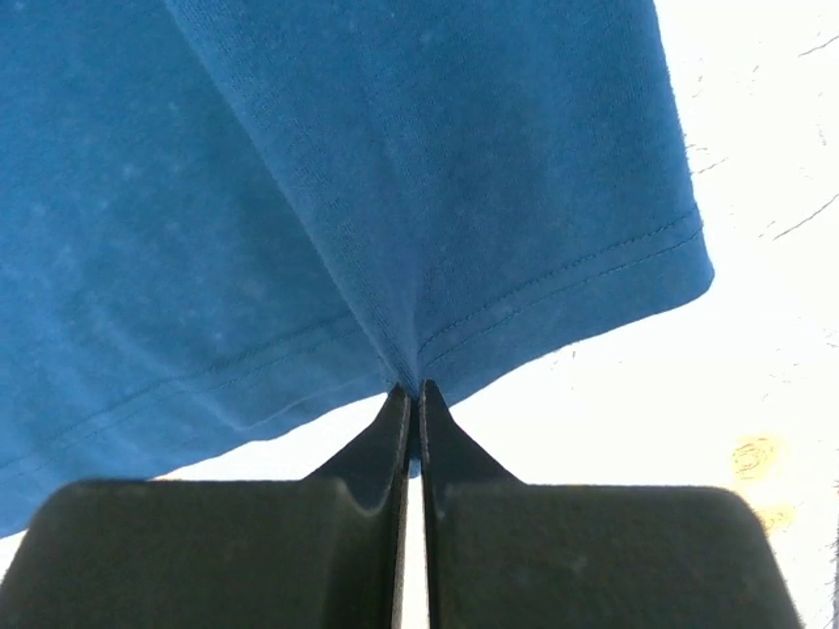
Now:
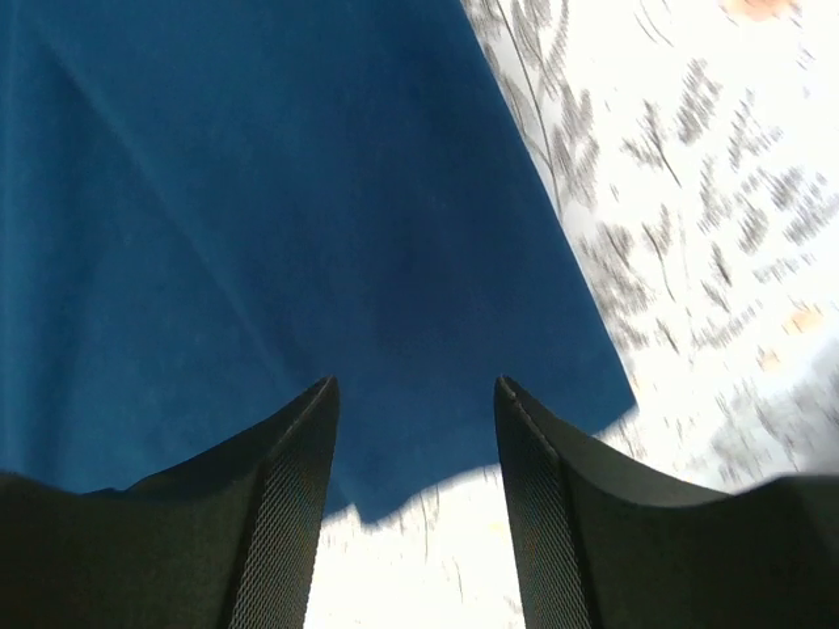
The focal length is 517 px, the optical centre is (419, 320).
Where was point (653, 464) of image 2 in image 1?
[686, 380]
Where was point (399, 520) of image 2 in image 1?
hidden
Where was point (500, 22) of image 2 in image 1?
out of view
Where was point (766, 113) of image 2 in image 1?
out of view
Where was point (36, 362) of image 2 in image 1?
out of view
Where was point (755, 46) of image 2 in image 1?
out of view
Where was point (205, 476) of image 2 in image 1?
on the gripper
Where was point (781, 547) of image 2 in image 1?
on the gripper
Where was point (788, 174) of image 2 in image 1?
out of view
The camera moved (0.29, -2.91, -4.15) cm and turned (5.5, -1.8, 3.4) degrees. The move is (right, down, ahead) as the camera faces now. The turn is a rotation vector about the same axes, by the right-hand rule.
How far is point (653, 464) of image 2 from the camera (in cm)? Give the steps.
Match in image 1: (686, 380)
Lens distortion: small
Corrected for the turn = (686, 380) rotated by (-5.5, 1.8, -3.4) degrees = (716, 415)
Shift in x = 716 - 653 = 63 px
Pixels from centre = 716 - 419 = 297 px
Depth = (focal length × move right - pixels from centre × move ahead) / shift = (517 × 0.29 - 297 × (-4.15)) / 63 = (149.93 - (-1232.55)) / 63 = 1382.48 / 63 = 21.9 cm
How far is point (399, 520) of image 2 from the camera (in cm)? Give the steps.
Match in image 1: hidden, so can't triangulate
Depth ≈ 23.6 cm
